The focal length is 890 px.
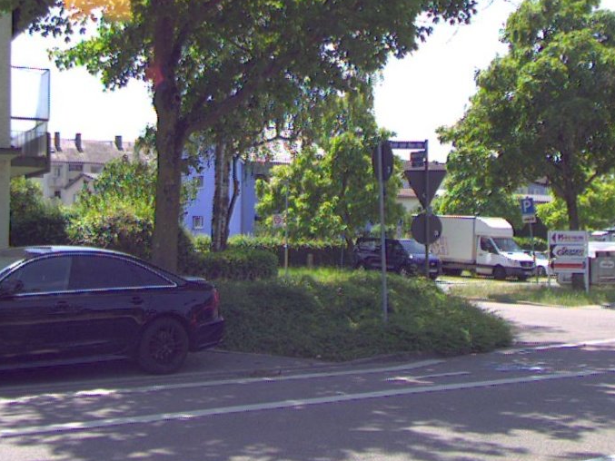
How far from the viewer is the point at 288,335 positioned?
503 inches

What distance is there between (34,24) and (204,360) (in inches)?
231

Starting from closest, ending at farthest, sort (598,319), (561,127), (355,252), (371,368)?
(371,368)
(598,319)
(561,127)
(355,252)

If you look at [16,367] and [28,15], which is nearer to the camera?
[16,367]

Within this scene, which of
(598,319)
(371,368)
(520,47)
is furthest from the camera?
(520,47)

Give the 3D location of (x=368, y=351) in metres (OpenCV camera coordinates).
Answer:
(0.80, 1.61, 12.64)

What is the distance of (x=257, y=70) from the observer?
1399 cm

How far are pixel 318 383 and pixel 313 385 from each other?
0.17 m

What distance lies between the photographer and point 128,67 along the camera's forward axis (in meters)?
16.4

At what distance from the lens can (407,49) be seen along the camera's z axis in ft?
56.7

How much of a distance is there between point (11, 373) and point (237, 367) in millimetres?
2785

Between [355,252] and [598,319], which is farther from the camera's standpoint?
[355,252]

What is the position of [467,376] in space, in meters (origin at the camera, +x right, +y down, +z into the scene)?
(1.72, 1.55, 10.29)

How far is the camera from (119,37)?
50.3 ft

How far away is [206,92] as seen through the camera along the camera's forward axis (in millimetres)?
14552

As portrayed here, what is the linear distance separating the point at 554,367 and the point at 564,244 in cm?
1881

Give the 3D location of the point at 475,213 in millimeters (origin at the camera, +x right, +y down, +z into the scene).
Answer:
(8492, -835, 48117)

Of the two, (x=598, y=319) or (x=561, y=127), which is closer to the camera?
(x=598, y=319)

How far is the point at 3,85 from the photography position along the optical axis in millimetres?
18660

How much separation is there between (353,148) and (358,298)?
31.3 metres

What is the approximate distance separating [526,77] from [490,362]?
17.7 m

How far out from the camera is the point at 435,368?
1091 centimetres

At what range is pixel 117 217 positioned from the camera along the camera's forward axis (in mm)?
17358
